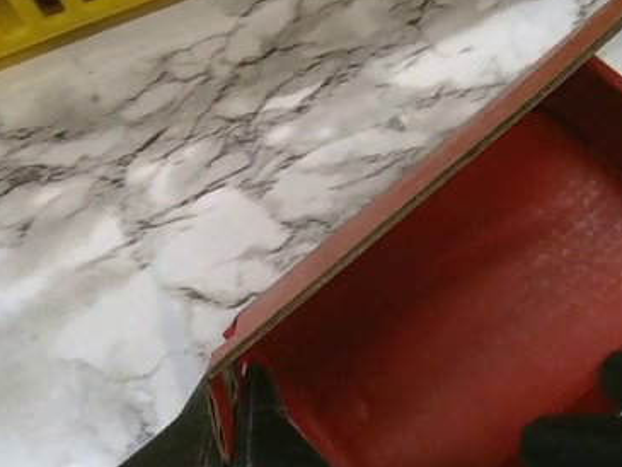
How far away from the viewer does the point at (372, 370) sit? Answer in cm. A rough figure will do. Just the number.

20

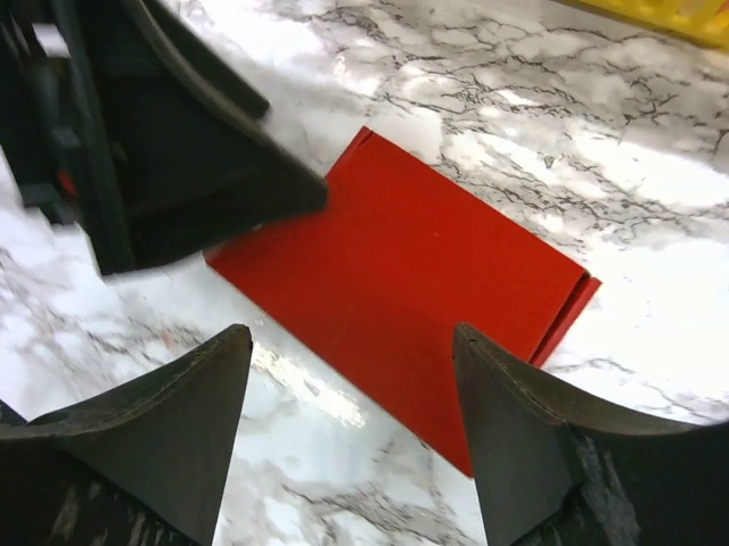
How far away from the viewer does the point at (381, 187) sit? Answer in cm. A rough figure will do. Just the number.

20

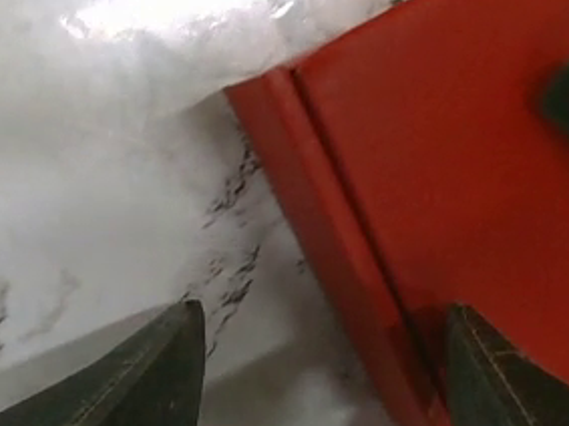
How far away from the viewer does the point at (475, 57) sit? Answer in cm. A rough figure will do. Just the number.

15

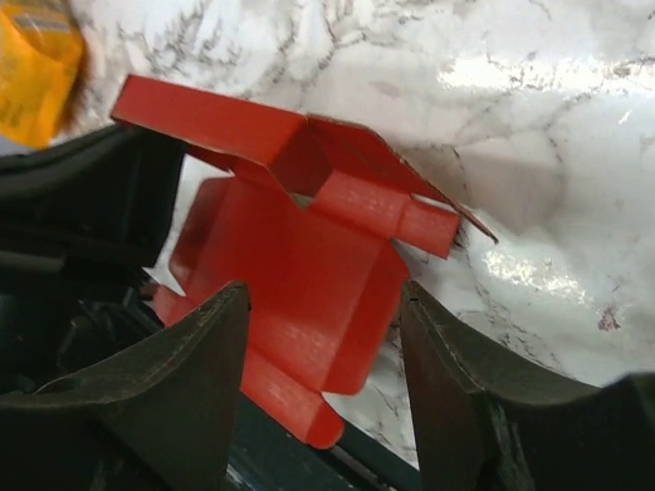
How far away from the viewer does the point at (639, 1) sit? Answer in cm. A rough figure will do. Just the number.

16

